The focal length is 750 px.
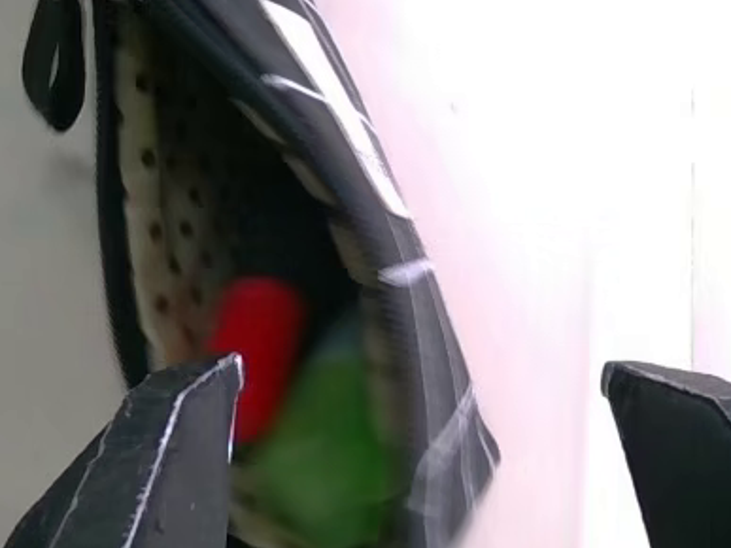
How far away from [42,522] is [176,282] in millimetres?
87

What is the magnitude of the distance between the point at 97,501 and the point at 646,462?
0.212ft

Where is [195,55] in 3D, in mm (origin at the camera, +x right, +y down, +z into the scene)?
(-26, -34, 117)

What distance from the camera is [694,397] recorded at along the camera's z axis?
0.079 meters

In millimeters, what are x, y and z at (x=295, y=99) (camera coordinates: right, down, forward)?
(-11, -29, 124)

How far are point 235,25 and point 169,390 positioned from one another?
2.57 inches

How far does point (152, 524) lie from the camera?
0.064 meters

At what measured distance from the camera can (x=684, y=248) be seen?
0.294 metres

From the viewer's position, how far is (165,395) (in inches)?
3.10

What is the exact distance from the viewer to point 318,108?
126 mm

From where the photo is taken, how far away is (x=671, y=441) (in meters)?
0.084

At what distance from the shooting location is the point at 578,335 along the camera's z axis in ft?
0.835

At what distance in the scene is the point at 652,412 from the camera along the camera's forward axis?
0.294 feet

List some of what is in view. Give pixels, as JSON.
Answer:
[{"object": "red marker", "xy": [257, 352]}]
